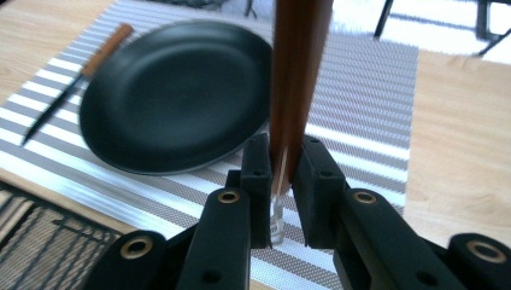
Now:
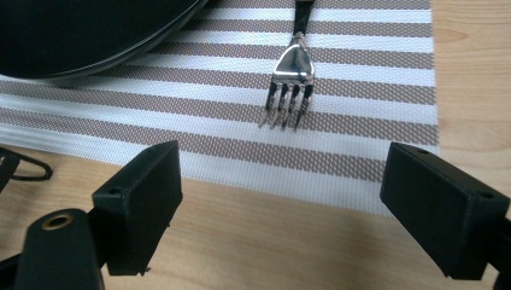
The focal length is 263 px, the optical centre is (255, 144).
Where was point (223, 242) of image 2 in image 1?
out of view
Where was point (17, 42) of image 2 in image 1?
[111, 129]
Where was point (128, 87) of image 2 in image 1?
[187, 181]
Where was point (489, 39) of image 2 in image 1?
[442, 205]
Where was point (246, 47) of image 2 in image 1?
hidden
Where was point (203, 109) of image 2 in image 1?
hidden
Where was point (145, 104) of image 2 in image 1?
[199, 199]
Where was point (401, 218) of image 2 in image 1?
on the gripper
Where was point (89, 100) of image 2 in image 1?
[157, 185]
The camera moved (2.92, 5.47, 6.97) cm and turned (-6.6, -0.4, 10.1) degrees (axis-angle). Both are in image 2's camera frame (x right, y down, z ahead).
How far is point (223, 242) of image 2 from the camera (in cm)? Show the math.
Same point in image 1: out of view, so can't triangulate
Estimated depth ≈ 12.3 cm
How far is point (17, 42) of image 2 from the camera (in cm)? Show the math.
Same point in image 1: (111, 129)
Lens distortion: small
Without the rotation = (111, 129) rotated by (6.6, 0.4, -10.1) degrees = (109, 124)
Disparity in x = 109 − 17 = 92 px
Pixels from centre = 109 − 255 = -146 px
Depth = (focal length × move right − pixels from centre × move ahead) ÷ disparity = (263 × 2.92 − (-146) × 6.97) ÷ 92 = (767.96 − (-1017.62)) ÷ 92 = 1785.58 ÷ 92 = 19.4 cm
